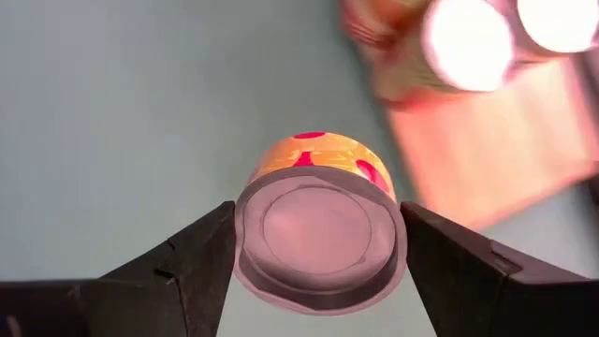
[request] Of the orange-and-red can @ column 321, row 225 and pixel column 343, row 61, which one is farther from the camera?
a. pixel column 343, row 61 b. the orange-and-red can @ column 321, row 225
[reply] a
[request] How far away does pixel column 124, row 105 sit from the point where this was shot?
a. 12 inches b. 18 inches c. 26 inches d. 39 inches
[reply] a
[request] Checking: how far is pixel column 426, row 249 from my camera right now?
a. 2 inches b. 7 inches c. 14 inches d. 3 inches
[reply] d
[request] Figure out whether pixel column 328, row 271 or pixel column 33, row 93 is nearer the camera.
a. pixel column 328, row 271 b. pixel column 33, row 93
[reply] a
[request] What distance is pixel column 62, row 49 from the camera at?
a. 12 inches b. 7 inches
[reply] a
